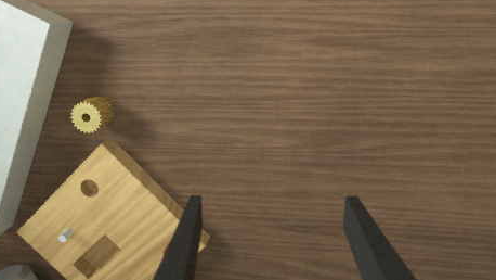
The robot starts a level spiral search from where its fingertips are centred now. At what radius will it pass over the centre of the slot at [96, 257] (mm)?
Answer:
181
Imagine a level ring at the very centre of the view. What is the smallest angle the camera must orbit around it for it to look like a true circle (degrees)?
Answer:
19
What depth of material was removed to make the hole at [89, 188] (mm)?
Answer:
9
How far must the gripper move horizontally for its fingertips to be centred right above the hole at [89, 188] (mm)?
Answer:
152
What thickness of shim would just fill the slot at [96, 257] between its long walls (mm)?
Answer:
17
